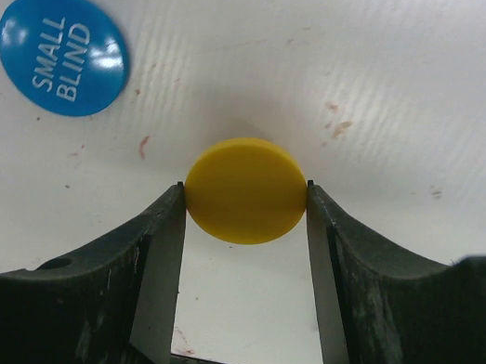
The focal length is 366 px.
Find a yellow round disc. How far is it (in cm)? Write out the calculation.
Location: (246, 189)
Edges: (245, 138), (245, 244)
Size in pixels = 244 − 138 = 106 px
Physical size ≈ 4.6 cm
Depth = focal length × physical size / size in pixels = 366 × 4.6 / 106 = 15.9 cm
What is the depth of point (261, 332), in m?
0.22
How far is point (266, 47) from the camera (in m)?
0.15
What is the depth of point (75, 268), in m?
0.07
